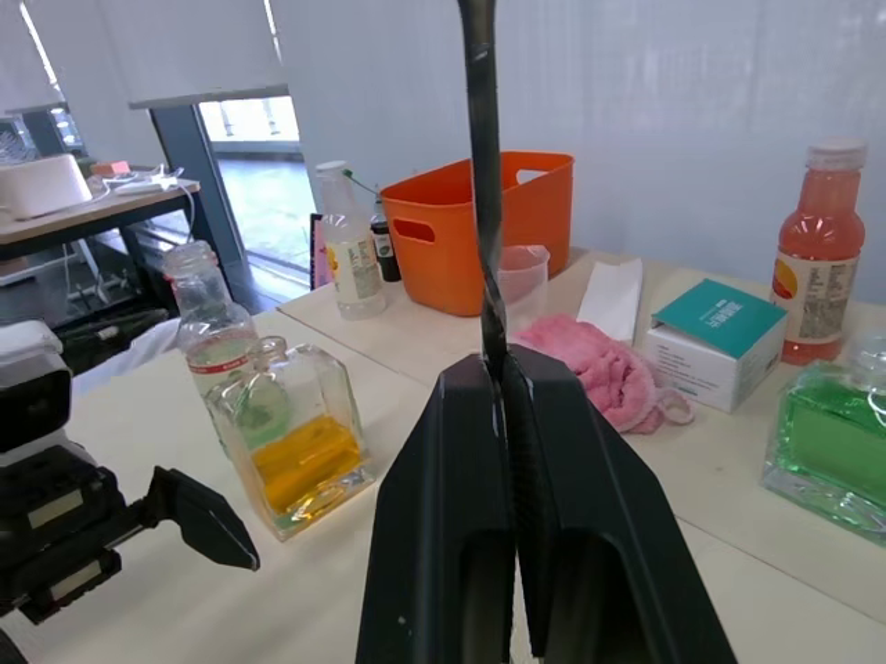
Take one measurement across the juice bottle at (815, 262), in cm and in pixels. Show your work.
Actual size ≈ 19.4 cm
Edge pixels: (794, 362), (843, 138)
Size in pixels = √((843 - 794)² + (362 - 138)²) = 229 px
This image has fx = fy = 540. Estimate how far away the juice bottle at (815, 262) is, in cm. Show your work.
Distance = focal length × actual size / size in pixels = 540 × 19.4 / 229 = 45.7 cm
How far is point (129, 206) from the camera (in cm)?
154.7
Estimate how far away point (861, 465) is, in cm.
32.6
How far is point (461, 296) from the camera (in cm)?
66.0
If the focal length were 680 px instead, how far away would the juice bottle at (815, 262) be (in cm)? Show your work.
Distance = focal length × actual size / size in pixels = 680 × 19.4 / 229 = 57.6 cm
